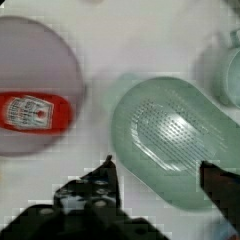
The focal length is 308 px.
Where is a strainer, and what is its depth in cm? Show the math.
Position in the image: (178, 140)
Endpoints: (143, 181), (212, 102)
Size in the image = sqrt((212 - 143)^2 + (181 - 102)^2) = 105 px
Physical size ≈ 17.6 cm
Distance from the camera = focal length * physical size / size in the image = 308 * 17.6 / 105 = 51.6 cm
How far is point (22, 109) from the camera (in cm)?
47.8
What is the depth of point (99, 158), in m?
0.569
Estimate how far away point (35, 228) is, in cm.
9.3
